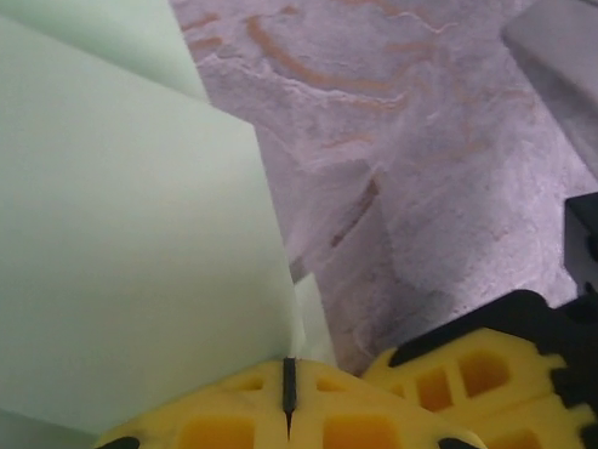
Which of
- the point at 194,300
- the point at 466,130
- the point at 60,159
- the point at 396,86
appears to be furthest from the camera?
the point at 466,130

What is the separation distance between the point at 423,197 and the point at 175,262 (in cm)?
8.0

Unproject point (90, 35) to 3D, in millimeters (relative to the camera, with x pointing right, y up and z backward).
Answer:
(-28, 25, -61)

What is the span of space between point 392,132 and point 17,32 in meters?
0.08

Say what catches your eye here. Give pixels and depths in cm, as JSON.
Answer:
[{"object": "sheet", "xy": [69, 198], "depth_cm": 6.1}]

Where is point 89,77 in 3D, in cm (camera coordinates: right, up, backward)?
(-2.7, 1.9, -6.0)

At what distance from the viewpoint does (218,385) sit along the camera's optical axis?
0.08 meters

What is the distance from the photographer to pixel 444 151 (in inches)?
5.35

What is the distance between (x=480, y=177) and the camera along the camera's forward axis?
0.16m

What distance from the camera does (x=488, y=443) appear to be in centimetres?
8.8

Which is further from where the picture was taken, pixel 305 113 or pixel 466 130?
pixel 466 130

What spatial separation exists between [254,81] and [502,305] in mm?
75

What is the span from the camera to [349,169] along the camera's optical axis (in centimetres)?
10.7

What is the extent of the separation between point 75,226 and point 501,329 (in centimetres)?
8.9

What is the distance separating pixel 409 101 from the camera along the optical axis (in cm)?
11.8

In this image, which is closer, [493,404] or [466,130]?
[493,404]

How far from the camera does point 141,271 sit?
0.07m

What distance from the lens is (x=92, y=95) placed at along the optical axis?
61 millimetres
